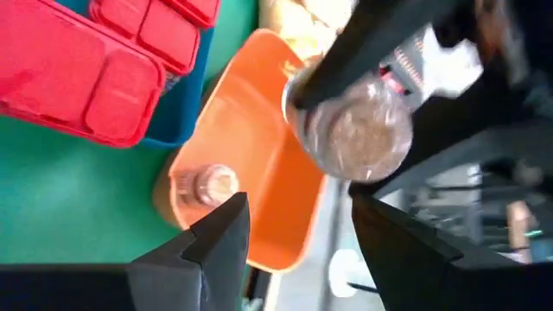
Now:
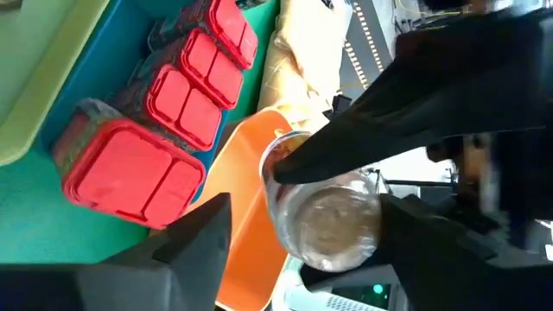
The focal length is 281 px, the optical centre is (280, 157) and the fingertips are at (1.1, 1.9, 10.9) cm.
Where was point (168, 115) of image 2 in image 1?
[123, 26]
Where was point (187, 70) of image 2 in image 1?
out of view
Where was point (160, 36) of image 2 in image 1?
out of view
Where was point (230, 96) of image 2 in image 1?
[205, 9]
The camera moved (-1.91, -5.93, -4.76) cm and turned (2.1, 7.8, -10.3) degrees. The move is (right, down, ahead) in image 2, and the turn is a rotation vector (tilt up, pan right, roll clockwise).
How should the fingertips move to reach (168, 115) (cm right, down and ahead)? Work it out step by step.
In image 1: (123, 26)
Lens distortion: small
With the camera's turn undone = (123, 26) rotated by (-2.1, -7.8, 10.3) degrees = (100, -3)
Shift in y = -3 − 115 = -118 px
Pixels from centre = -3 − 157 = -160 px
Depth = (focal length × move down − pixels from centre × move ahead) ÷ shift = (281 × (-5.93) − (-160) × (-4.76)) ÷ (-118) = (-1666.33 − 761.6) ÷ (-118) = -2427.93 ÷ (-118) = 20.6 cm
Right of the camera = (x − centre x) × depth ÷ focal length = (168 − 280) × 20.6 ÷ 281 = -8.2 cm
Down from the camera = (y − centre y) × depth ÷ focal length = (115 − 157) × 20.6 ÷ 281 = -3.1 cm
Offset = (right, down, depth) − fingertips = (-8.2, -3.1, 20.6) − (1.1, 1.9, 10.9) = (-9.3, -5.0, 9.7) cm
If I closed now, would that point be between the fingertips? no
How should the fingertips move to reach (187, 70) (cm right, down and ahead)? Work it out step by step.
In image 1: out of view, so can't triangulate
Depth by eye ≈ 22.0 cm
Right of the camera = (x − centre x) × depth ÷ focal length = (187 − 280) × 22.0 ÷ 281 = -7.3 cm
Down from the camera = (y − centre y) × depth ÷ focal length = (70 − 157) × 22.0 ÷ 281 = -6.8 cm
Offset = (right, down, depth) − fingertips = (-7.3, -6.8, 22.0) − (1.1, 1.9, 10.9) = (-8.4, -8.7, 11.1) cm
If I closed now, would that point be between the fingertips? no
